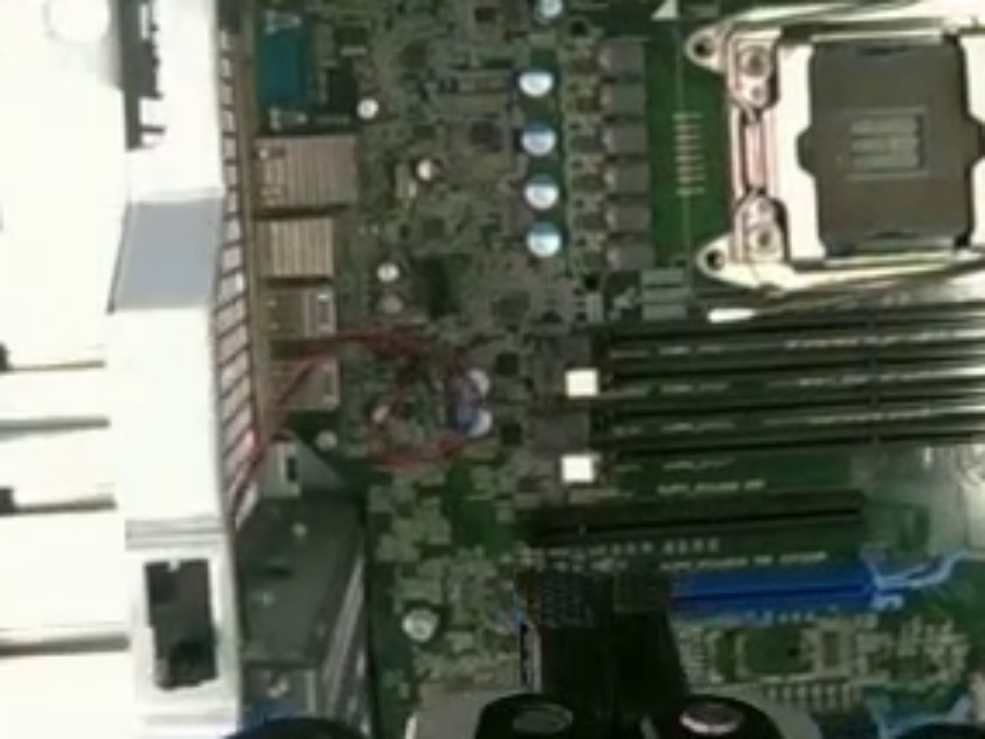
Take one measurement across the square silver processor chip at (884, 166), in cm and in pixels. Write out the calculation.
True size ≈ 7.2 cm
Opposite edges: (877, 4), (890, 278)
Apparent size = √((890 − 877)² + (278 − 4)²) = 274 px
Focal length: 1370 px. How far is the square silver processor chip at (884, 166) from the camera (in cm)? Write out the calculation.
Depth = focal length × true size ÷ apparent size = 1370 × 7.2 ÷ 274 = 36.0 cm
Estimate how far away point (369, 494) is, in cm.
36.1
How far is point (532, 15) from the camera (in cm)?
35.7
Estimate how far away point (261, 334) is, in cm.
32.9
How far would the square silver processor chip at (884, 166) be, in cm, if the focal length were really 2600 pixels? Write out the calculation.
Depth = focal length × true size ÷ apparent size = 2600 × 7.2 ÷ 274 = 68.3 cm
